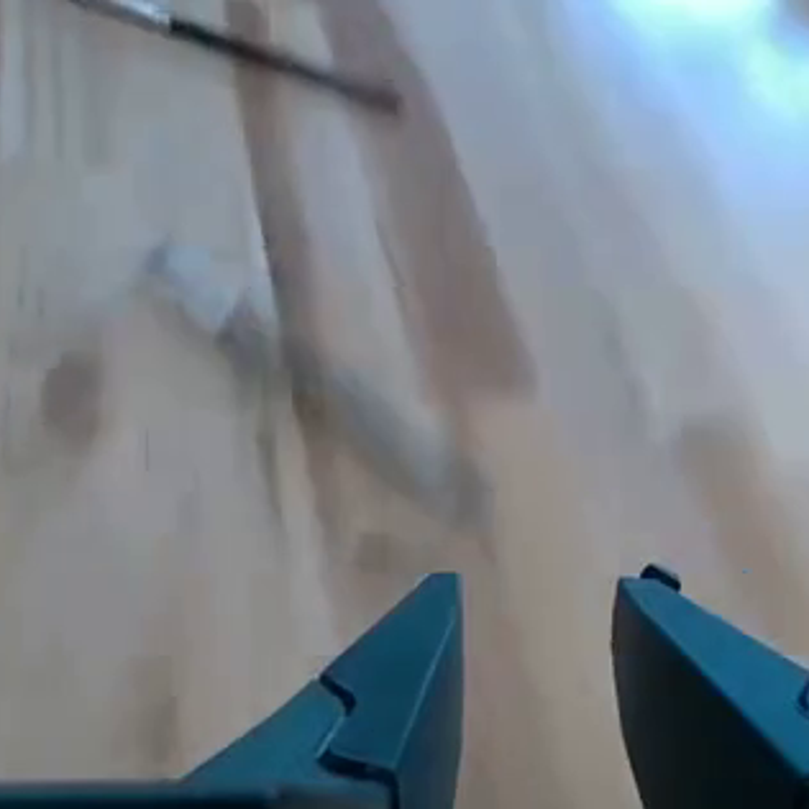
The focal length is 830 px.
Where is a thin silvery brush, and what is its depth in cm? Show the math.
Pixel: (413, 459)
Opposite edges: (149, 258), (482, 514)
Apparent size = sqrt((482 - 149)**2 + (514 - 258)**2) = 420 px
Real size ~ 14.4 cm
Distance from the camera = focal length * real size / apparent size = 830 * 14.4 / 420 = 28.5 cm
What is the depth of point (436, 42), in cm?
40.0
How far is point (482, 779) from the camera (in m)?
0.22
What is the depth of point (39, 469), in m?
0.23
